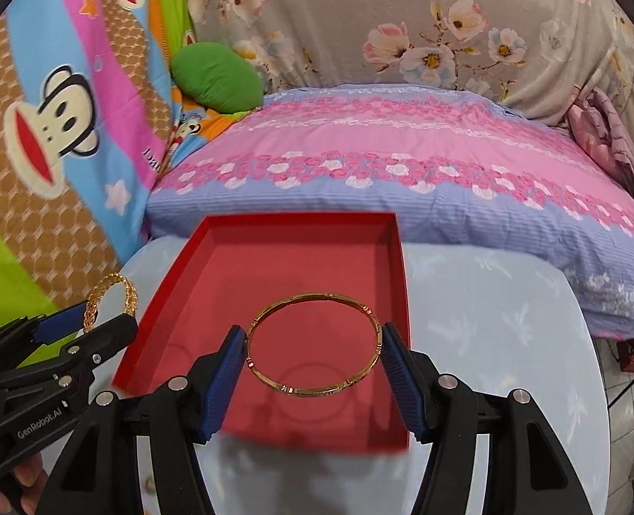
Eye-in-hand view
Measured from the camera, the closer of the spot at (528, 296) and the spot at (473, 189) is the spot at (528, 296).
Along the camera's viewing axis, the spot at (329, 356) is 225 millimeters out.
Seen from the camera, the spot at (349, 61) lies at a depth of 811 millimeters.
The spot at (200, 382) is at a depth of 71 millimeters.
